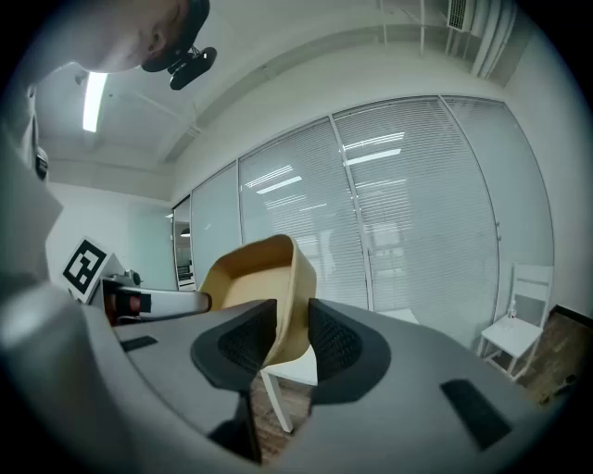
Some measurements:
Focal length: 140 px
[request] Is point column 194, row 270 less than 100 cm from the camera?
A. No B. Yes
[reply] A
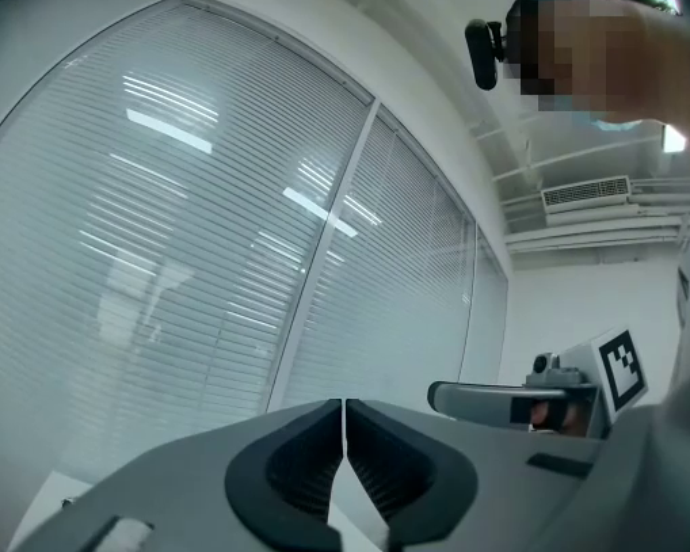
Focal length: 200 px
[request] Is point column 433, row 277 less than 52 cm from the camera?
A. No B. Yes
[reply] A
